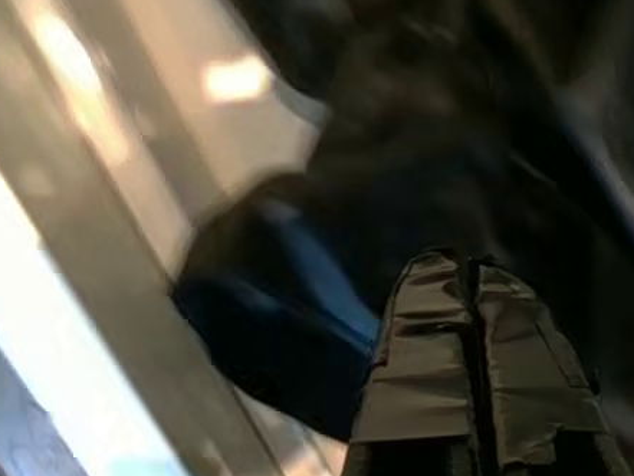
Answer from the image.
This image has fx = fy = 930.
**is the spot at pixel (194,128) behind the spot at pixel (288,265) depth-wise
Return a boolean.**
True

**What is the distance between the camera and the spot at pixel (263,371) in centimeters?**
17.9 centimeters

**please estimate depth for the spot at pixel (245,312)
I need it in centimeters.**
17.1 centimeters

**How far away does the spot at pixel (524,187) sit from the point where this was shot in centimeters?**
18.1 centimeters

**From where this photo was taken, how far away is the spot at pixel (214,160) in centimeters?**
28.2 centimeters

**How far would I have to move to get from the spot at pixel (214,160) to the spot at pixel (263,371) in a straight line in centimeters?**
11.6 centimeters

